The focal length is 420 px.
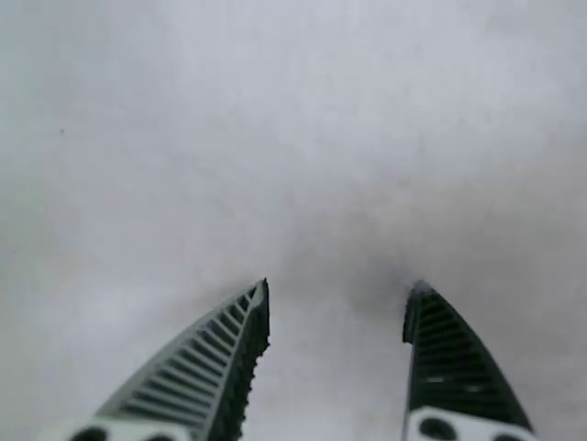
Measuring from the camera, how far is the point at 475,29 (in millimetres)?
110

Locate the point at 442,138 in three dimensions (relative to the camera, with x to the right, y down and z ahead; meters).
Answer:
(0.044, -0.022, 0.117)

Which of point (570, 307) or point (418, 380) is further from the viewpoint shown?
point (570, 307)

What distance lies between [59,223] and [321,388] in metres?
0.097

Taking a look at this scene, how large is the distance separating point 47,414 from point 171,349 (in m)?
0.079

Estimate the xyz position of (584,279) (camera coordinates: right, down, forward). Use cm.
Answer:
(8.9, 1.9, 12.4)

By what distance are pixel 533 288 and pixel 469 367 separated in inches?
1.98

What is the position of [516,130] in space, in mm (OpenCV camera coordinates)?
(64, -23, 116)

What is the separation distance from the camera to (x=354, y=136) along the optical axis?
0.117 metres

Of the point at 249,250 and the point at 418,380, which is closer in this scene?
the point at 418,380

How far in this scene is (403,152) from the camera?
0.386 feet

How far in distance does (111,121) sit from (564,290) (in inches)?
5.55

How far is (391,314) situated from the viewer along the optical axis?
12.9 centimetres

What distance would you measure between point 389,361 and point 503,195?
0.202ft

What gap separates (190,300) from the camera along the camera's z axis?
0.130 m

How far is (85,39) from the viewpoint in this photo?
11.2cm

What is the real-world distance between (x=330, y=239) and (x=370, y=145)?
0.029 m

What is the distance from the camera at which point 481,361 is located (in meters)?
0.092

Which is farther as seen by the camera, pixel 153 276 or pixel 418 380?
pixel 153 276

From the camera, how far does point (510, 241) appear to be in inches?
4.82

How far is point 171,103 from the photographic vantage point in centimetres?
11.6
